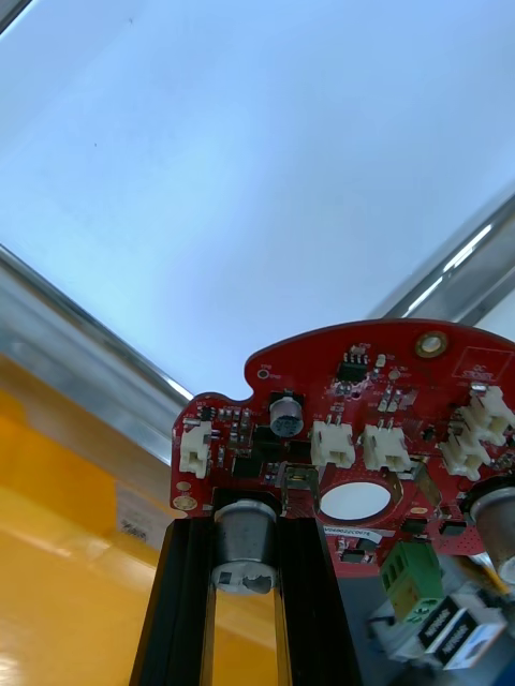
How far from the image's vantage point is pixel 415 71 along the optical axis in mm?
196

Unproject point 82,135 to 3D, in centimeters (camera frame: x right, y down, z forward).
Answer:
(-6.7, -8.0, 16.9)

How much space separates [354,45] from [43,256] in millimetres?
165

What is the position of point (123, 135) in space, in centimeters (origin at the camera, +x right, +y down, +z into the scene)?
(-5.1, -8.1, 17.3)

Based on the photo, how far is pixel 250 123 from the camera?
0.185 m

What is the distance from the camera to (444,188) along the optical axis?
22.5 centimetres

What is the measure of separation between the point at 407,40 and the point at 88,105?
0.145 m

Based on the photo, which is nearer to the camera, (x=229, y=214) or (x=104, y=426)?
(x=229, y=214)

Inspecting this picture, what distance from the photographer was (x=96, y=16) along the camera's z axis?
155 mm

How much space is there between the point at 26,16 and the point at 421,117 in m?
0.174

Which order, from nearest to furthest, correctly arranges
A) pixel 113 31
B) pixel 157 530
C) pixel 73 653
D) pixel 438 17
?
pixel 113 31 < pixel 438 17 < pixel 157 530 < pixel 73 653

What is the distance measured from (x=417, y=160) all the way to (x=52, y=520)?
0.242 meters

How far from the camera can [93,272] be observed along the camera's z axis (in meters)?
0.191

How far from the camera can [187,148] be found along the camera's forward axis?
0.182 m

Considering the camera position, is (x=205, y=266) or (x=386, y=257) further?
(x=386, y=257)

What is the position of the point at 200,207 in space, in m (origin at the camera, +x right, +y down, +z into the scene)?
(-0.022, -0.057, 0.193)

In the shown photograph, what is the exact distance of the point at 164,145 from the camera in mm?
179

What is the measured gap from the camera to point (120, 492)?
0.229 meters

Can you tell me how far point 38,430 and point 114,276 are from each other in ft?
0.297

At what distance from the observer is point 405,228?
0.228 metres

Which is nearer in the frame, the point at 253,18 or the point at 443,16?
the point at 253,18

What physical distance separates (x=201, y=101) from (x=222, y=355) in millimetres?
120

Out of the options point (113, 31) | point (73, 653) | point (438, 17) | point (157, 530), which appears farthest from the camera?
point (73, 653)
